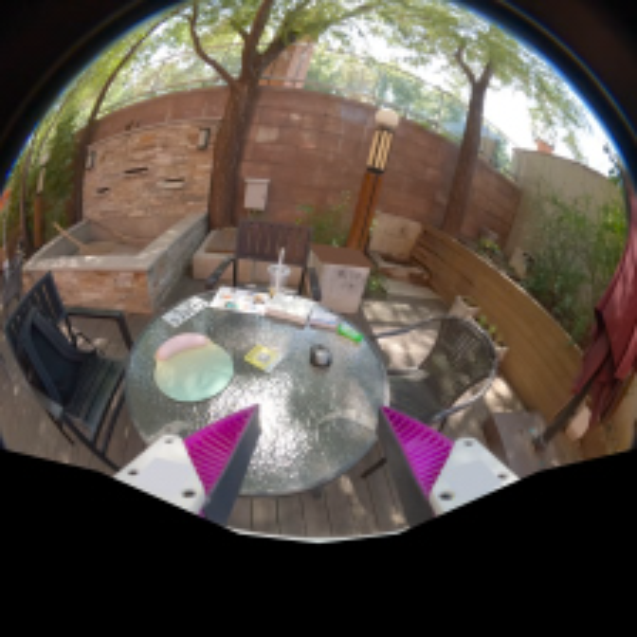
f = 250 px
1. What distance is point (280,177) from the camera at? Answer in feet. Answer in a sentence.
In this image, the depth of point (280,177) is roughly 10.4 feet.
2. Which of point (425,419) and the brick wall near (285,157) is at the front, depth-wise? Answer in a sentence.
Measured from the camera, the closer of point (425,419) and the brick wall near (285,157) is point (425,419).
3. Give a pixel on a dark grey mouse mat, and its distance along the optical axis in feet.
I don't see the dark grey mouse mat anywhere in the frame.
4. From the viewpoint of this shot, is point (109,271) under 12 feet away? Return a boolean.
True
